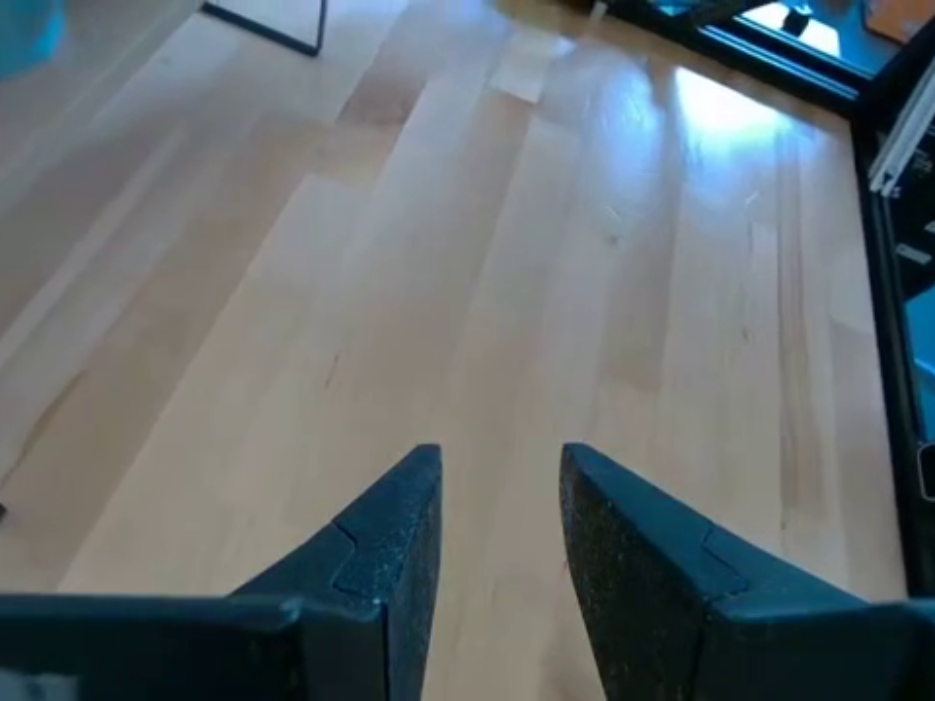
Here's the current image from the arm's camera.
What distance is the light blue mug from the robot's fingertips? Answer: 23.8 cm
